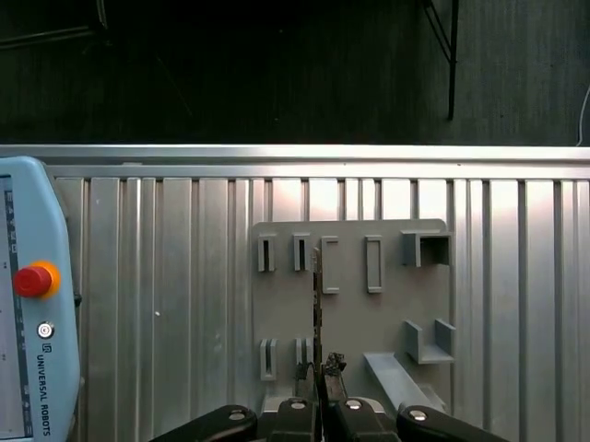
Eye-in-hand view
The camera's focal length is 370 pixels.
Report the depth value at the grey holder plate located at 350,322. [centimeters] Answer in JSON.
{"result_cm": 38.7}
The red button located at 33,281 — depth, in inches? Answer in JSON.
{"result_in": 13.1}
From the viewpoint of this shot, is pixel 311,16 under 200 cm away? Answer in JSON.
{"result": true}
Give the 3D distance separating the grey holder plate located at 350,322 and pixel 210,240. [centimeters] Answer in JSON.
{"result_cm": 17.3}
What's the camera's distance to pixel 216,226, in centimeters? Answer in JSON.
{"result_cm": 39.5}
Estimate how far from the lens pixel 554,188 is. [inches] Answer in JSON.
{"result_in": 15.7}
